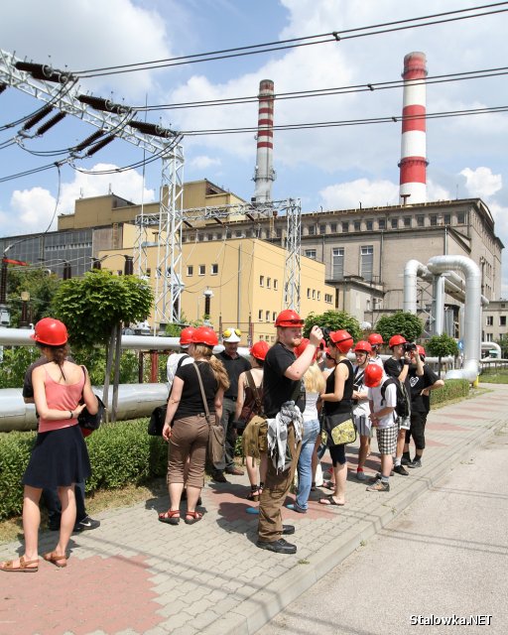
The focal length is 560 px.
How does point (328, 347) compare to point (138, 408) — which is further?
point (138, 408)

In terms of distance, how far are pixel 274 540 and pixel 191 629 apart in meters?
1.48

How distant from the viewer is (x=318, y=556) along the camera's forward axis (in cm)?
469

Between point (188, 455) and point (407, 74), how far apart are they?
215 ft

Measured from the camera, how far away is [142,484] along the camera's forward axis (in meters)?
6.54

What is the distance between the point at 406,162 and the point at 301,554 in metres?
61.8

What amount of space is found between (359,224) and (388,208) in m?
4.38

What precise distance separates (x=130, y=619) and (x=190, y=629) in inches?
15.0

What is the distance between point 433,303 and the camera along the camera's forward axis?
122ft

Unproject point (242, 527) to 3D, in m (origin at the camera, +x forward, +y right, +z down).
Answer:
(5.35, -0.11, 2.01)

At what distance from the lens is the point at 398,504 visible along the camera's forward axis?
6.54 meters

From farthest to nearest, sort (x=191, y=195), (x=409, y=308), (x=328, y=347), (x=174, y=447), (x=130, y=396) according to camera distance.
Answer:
(x=191, y=195) → (x=409, y=308) → (x=130, y=396) → (x=328, y=347) → (x=174, y=447)

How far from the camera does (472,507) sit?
269 inches

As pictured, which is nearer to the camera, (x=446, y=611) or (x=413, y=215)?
(x=446, y=611)

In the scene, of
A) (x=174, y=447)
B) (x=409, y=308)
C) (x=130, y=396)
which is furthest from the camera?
(x=409, y=308)

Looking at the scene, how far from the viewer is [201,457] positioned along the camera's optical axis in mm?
5379

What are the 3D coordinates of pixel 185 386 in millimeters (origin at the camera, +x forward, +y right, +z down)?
(5312, -657, 657)

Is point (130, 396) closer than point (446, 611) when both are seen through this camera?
No

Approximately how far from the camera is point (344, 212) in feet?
224

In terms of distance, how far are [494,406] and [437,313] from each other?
15.0 m

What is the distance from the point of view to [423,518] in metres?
6.34

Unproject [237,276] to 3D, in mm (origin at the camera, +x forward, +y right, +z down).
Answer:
(45594, -1339, -3369)

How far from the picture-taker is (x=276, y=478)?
475cm
